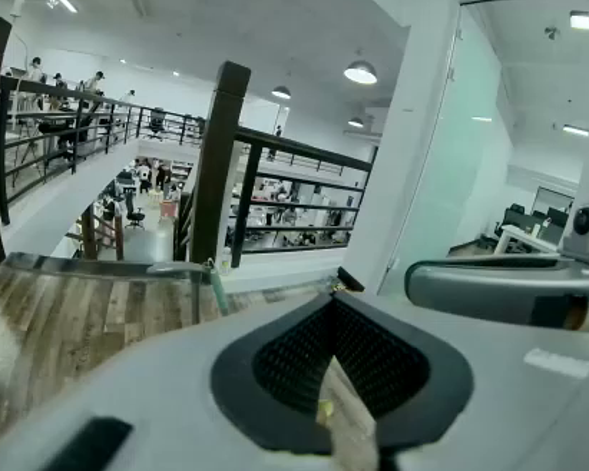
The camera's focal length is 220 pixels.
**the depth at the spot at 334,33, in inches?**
116.2 inches.

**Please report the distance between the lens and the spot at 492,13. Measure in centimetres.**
113.1 centimetres.

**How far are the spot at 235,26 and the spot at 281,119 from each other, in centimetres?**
295.5 centimetres.

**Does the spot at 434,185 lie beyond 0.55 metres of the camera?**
Yes.

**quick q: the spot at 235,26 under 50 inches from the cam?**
No.

